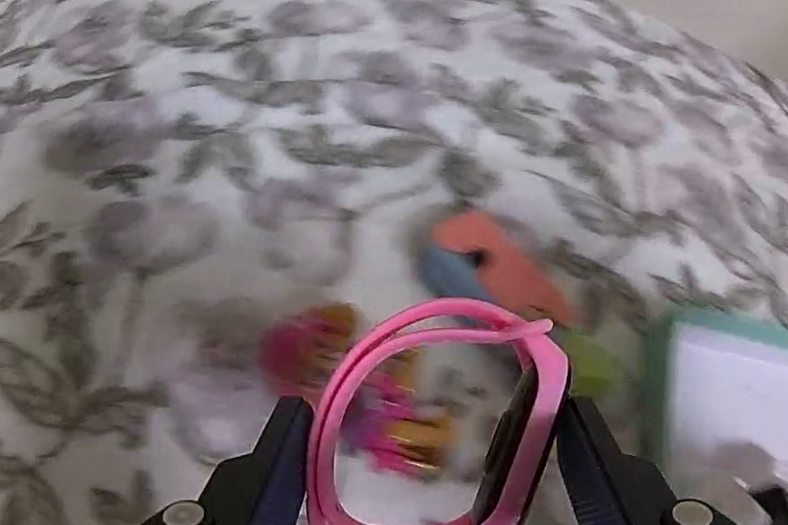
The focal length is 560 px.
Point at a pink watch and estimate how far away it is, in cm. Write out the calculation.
Pixel: (521, 443)
Edges: (319, 399), (543, 466)
Size in pixels = √((543 - 319)² + (466 - 399)²) = 234 px
Actual size ≈ 4.9 cm
Distance from the camera = focal length · actual size / size in pixels = 560 · 4.9 / 234 = 11.7 cm
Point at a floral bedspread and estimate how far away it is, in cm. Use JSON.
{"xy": [23, 198], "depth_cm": 23.5}
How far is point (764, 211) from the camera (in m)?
0.34
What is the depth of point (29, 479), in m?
0.17
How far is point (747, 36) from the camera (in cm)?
45.9
